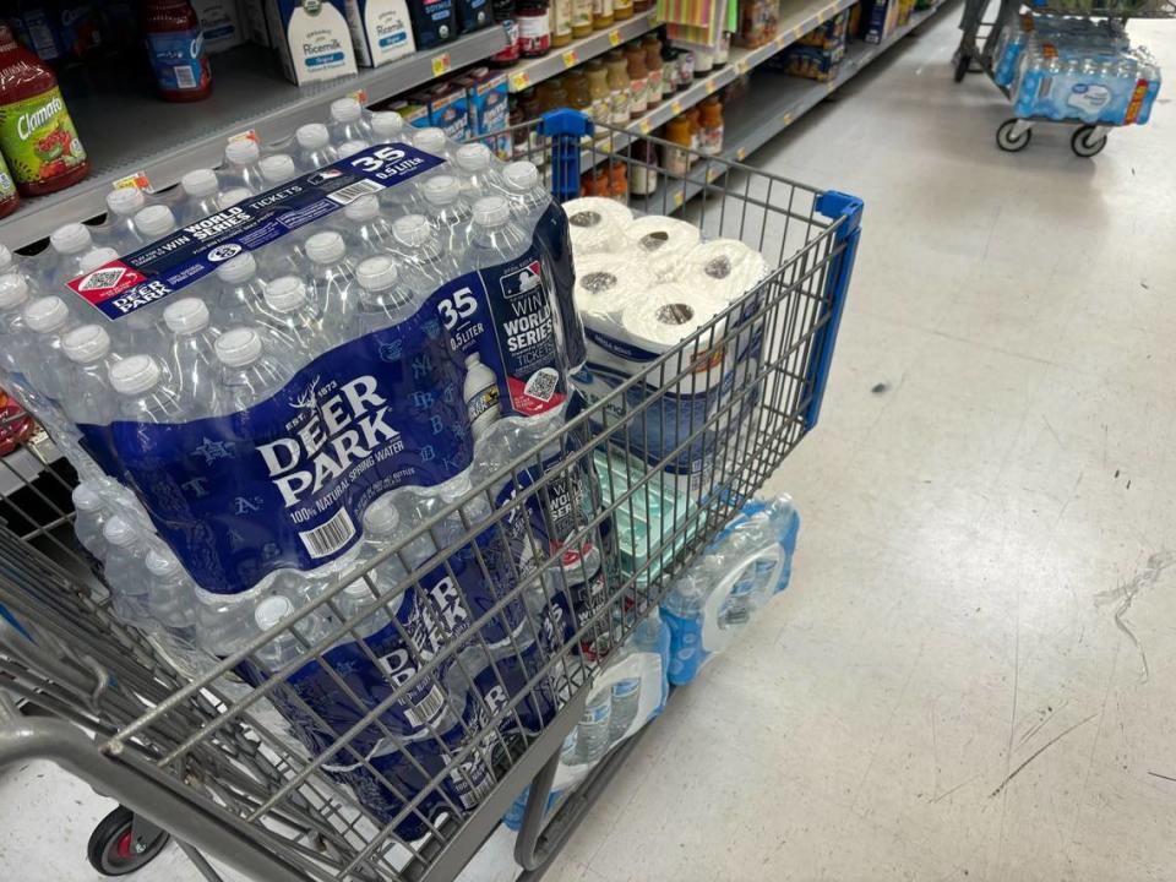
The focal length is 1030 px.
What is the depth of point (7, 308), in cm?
68.5
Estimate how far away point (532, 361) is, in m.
0.778
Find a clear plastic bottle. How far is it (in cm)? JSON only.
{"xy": [194, 354], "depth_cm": 66.1}
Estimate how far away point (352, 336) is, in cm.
68.9
